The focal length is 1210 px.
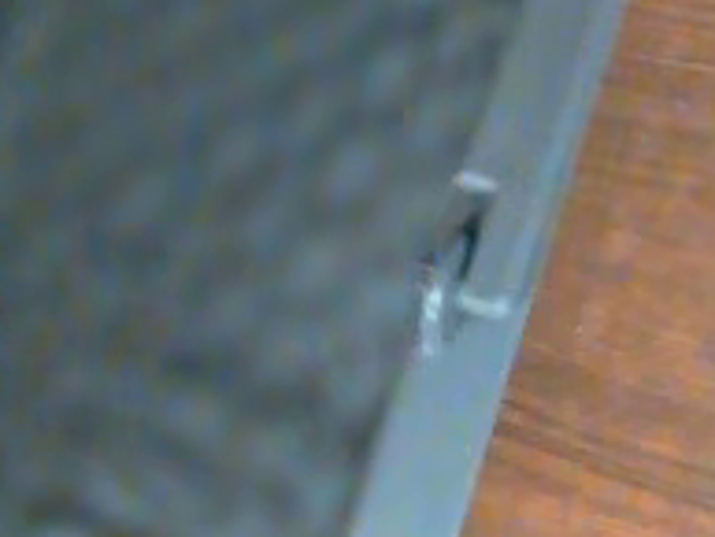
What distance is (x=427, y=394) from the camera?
7.79 inches

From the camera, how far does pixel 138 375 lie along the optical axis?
475 mm

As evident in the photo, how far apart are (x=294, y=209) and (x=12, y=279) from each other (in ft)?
0.396

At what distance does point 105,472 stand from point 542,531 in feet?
0.552

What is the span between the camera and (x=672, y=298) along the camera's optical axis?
0.457 meters

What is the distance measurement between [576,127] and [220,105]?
30.4 cm

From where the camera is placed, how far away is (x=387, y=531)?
0.197m

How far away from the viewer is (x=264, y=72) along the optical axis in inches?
18.90

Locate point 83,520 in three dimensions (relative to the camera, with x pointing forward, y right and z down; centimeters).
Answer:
(47.3, -10.4, 9.5)

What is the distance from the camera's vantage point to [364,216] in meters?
0.462

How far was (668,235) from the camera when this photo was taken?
0.461 metres

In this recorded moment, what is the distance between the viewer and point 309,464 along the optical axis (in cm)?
45.4

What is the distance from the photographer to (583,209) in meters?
0.470

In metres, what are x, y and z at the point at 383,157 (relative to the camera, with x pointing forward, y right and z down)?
(0.463, 0.011, -0.043)

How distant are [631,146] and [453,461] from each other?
0.299 metres

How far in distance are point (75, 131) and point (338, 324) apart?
0.138 meters

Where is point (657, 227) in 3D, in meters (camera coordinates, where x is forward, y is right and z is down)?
(0.462, 0.117, -0.016)
